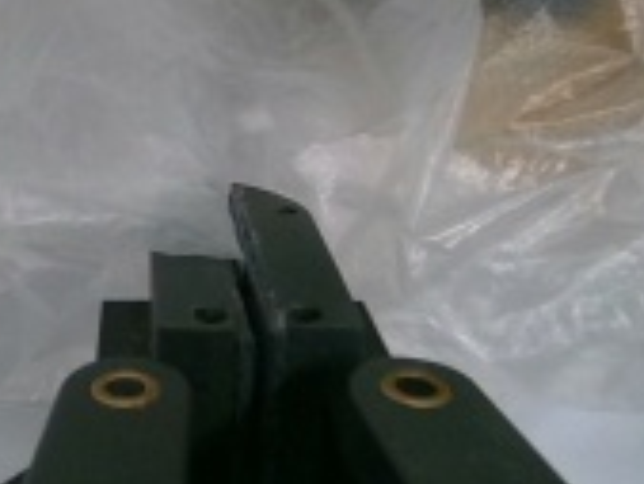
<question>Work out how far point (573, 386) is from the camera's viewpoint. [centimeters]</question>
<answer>~14.9 centimeters</answer>
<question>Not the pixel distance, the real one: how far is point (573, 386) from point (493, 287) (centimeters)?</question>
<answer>~2.2 centimeters</answer>
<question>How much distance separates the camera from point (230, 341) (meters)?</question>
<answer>~0.082 meters</answer>
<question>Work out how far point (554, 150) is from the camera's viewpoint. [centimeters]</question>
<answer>~14.6 centimeters</answer>
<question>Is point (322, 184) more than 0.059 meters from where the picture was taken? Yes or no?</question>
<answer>Yes</answer>
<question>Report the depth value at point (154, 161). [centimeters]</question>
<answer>~12.4 centimeters</answer>
